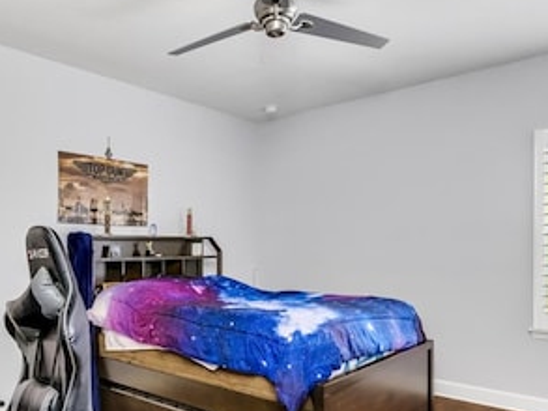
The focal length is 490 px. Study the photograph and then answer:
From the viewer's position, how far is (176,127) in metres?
4.68

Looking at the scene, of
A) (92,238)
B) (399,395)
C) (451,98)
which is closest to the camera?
(399,395)

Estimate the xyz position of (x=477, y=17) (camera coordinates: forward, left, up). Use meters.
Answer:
(3.24, -1.23, 1.13)

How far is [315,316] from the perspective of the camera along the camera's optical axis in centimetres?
261

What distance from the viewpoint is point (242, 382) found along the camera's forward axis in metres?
2.44

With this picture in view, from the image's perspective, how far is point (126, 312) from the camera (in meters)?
3.18

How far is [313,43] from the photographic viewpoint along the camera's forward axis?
3554 millimetres

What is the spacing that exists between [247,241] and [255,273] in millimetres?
363

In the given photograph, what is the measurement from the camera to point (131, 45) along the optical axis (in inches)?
137

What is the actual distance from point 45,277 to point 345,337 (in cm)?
156

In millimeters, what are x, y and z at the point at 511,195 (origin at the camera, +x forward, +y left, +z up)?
(3926, -1796, 53)

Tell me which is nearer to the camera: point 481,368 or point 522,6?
point 522,6

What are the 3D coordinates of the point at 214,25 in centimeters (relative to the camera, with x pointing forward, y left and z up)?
(325, 40, 114)

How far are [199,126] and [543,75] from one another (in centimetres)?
292

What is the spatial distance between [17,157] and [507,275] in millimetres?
3773

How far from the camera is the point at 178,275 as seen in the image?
445 cm

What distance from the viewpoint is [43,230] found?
164cm

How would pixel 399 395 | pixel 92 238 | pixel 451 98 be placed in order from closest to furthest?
pixel 399 395, pixel 92 238, pixel 451 98

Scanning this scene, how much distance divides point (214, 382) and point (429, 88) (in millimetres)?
3124

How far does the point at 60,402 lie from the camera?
145cm

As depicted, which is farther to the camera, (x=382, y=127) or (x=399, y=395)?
(x=382, y=127)

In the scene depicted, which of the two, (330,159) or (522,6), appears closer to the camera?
(522,6)

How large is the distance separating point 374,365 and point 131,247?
93.1 inches
